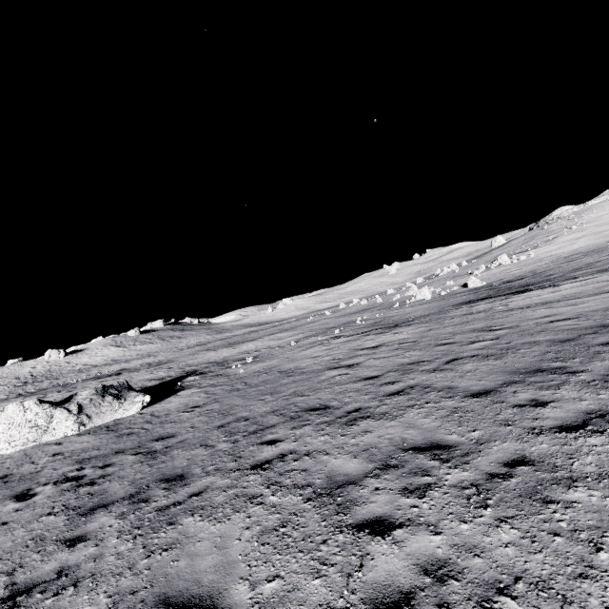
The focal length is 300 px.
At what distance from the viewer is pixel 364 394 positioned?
9227 mm

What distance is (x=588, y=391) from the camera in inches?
230

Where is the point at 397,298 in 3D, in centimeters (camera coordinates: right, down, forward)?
(1467, -98, 4816)

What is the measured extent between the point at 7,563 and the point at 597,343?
1406 cm

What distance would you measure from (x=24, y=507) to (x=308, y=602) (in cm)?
915

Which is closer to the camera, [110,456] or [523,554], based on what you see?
[523,554]

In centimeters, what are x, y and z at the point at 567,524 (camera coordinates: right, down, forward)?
(289, 242, 334)

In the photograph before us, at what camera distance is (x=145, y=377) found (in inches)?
1208

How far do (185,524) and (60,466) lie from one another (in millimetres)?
8660

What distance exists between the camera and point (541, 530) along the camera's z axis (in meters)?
3.36

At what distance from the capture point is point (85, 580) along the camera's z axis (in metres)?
4.63

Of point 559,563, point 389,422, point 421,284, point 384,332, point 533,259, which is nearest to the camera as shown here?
point 559,563

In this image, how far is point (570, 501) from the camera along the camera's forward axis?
142 inches

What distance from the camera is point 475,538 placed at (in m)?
3.50

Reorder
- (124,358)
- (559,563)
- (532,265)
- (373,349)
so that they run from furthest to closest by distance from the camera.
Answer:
1. (124,358)
2. (532,265)
3. (373,349)
4. (559,563)

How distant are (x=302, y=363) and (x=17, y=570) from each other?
522 inches

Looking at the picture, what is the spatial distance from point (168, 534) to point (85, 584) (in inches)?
46.9

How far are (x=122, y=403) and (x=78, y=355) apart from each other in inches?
2645

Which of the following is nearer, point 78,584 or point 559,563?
point 559,563

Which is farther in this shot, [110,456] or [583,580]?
[110,456]

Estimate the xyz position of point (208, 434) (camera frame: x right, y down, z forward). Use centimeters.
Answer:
(-308, 418, 980)

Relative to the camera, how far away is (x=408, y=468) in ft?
16.7

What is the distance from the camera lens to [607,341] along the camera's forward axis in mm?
8070
